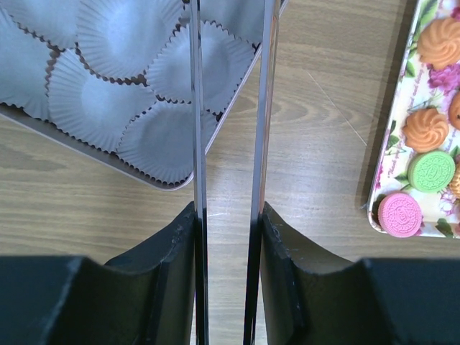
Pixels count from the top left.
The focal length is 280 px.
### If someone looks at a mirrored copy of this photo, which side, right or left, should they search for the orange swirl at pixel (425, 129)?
left

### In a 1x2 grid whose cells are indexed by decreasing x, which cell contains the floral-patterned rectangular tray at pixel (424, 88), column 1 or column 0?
column 0

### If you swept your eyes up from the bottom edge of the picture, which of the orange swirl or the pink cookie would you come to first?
the pink cookie

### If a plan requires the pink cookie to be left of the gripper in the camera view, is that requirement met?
no

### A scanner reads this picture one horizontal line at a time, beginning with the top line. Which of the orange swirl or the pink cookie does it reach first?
the orange swirl

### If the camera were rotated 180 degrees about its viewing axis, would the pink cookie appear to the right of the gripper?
no

